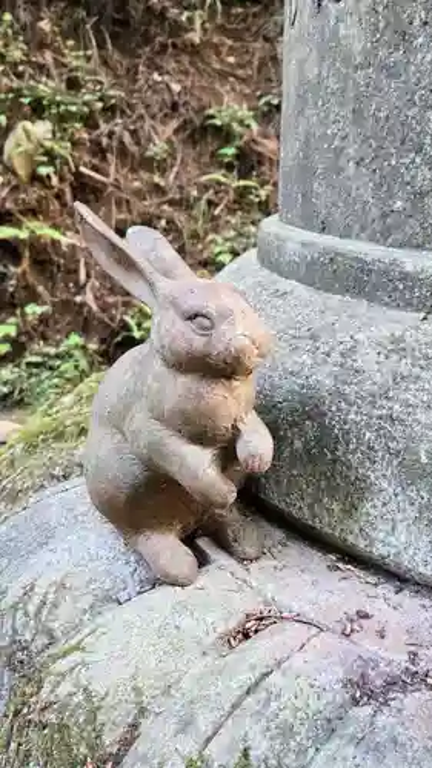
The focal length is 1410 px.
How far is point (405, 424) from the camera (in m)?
1.071
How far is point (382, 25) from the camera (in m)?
1.117
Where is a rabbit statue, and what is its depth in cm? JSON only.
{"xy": [177, 409], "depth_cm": 105.1}
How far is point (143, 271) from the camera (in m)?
1.085
